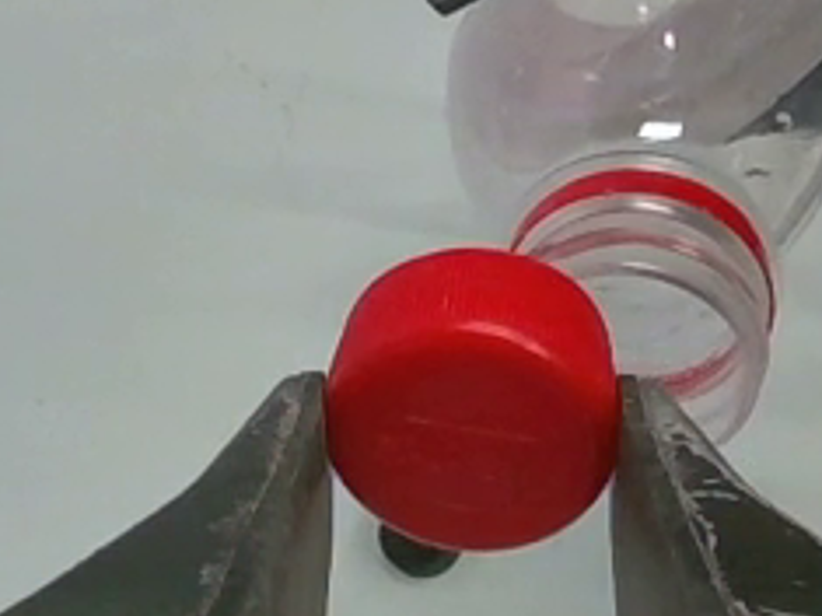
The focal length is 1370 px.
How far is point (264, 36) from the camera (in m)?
0.627
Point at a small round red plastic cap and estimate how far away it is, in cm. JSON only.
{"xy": [470, 383], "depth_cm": 14.1}
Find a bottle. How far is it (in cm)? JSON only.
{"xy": [659, 96], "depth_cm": 17.4}
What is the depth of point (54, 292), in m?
0.599
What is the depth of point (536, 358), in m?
0.140
